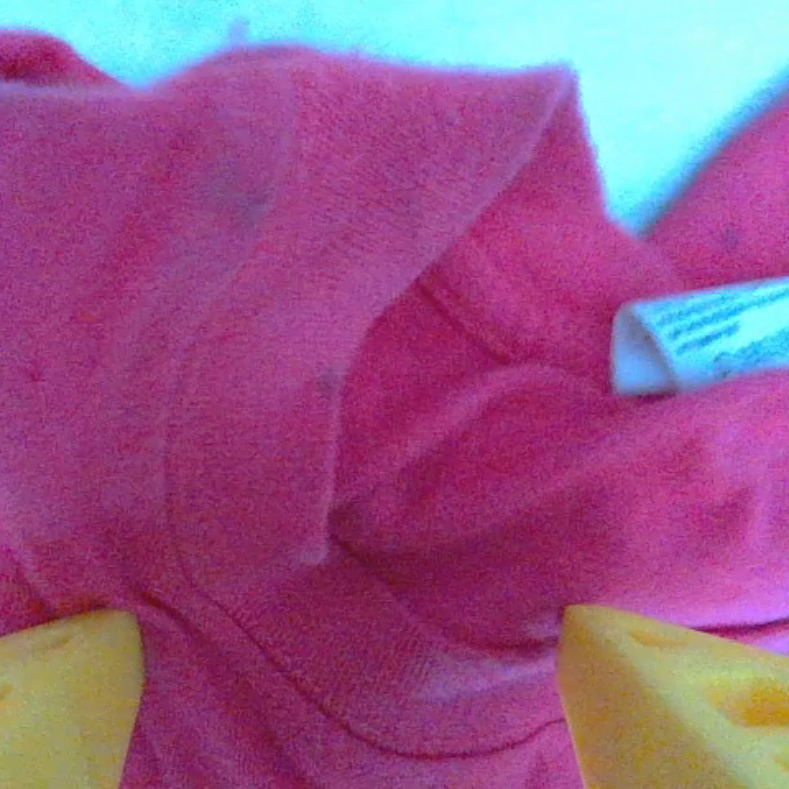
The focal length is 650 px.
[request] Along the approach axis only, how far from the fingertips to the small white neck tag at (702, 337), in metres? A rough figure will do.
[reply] Roughly 0.03 m ahead of the tips.
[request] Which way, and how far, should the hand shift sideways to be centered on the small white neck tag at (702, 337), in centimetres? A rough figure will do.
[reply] 6 cm to the right, roughly.
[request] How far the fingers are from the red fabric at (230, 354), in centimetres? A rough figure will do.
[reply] Estimated at 4 cm.
